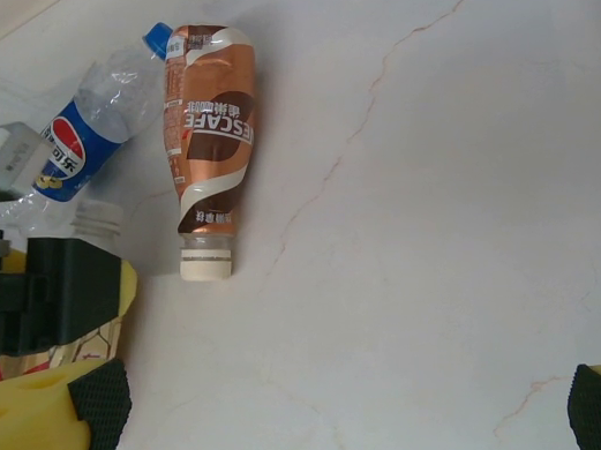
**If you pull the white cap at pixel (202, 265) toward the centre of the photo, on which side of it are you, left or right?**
right

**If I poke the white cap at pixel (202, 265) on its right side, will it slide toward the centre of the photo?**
no

